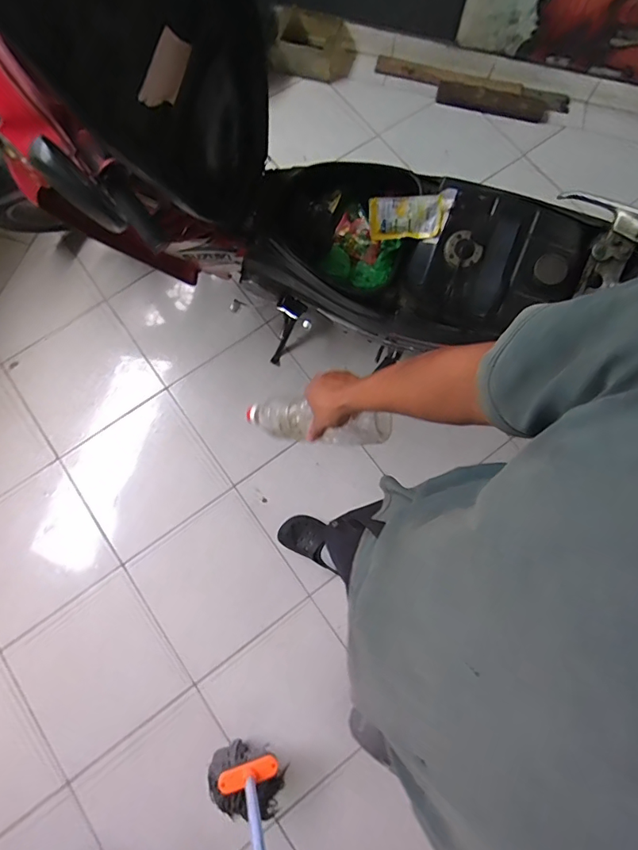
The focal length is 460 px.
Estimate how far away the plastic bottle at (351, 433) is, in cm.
77.8
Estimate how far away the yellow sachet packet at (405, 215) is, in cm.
89.2
